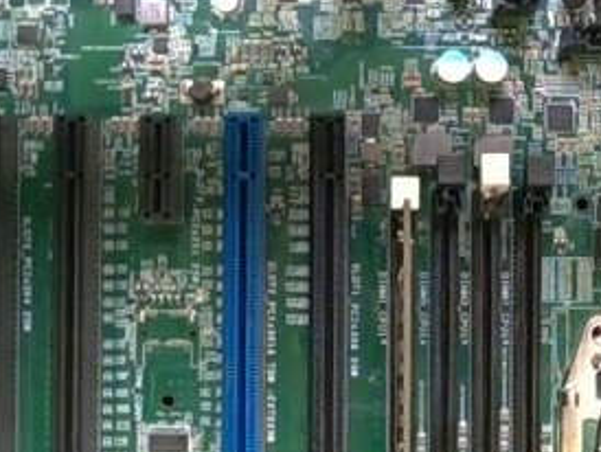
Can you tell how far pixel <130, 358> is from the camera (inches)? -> 8.6 inches
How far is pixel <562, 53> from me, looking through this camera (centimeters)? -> 21.1 centimeters
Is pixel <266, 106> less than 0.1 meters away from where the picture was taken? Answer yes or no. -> no
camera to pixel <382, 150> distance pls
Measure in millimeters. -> 215 millimeters
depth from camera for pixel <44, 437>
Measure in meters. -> 0.218 meters
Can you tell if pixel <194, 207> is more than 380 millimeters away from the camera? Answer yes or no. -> no
